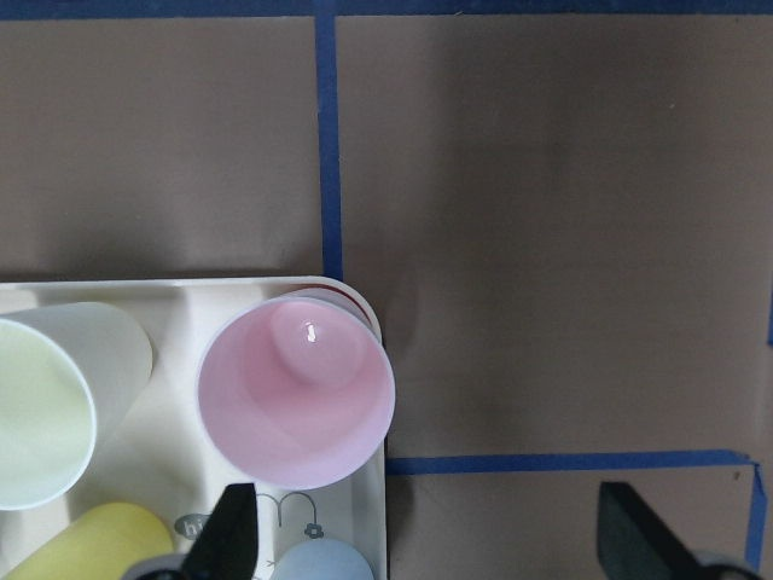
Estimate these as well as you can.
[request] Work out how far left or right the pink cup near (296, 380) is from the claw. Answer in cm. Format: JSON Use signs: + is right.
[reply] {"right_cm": -6.3}
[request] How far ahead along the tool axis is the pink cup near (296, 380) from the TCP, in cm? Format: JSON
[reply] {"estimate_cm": 13.7}
